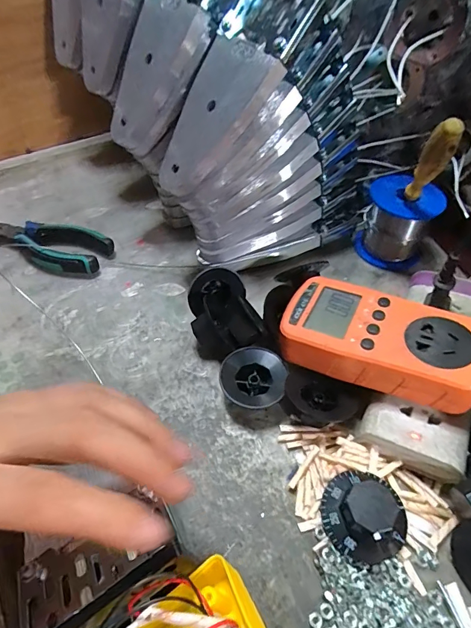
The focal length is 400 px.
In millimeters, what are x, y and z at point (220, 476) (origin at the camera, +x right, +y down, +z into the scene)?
(-10, 105, 256)

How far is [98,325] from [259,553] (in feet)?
0.69

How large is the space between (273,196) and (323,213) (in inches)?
2.70

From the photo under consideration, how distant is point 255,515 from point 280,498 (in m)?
0.02

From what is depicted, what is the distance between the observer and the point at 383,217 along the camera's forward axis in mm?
372

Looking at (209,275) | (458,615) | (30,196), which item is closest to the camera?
(458,615)

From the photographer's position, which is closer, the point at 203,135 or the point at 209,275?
the point at 203,135

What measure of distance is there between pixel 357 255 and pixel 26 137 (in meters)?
0.44

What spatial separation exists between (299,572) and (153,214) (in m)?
0.36

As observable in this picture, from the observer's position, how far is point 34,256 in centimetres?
36.3

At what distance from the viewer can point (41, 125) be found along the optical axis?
0.51 meters

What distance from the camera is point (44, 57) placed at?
46.3cm

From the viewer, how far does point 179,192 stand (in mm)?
306

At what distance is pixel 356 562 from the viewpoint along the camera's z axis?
220mm

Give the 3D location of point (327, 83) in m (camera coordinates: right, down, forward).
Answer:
(0.069, -0.173, 0.297)

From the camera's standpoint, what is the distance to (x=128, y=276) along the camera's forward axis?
37.4cm

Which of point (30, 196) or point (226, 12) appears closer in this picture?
point (226, 12)

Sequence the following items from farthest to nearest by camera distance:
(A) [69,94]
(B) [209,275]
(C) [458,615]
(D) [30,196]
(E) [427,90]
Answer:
(A) [69,94]
(D) [30,196]
(E) [427,90]
(B) [209,275]
(C) [458,615]

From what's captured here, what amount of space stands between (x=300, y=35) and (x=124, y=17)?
0.624ft

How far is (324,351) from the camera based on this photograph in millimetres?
262

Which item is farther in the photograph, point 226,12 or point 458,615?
point 226,12

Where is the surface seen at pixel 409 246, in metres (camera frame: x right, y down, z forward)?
(0.169, -0.065, 0.383)

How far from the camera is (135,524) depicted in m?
0.14
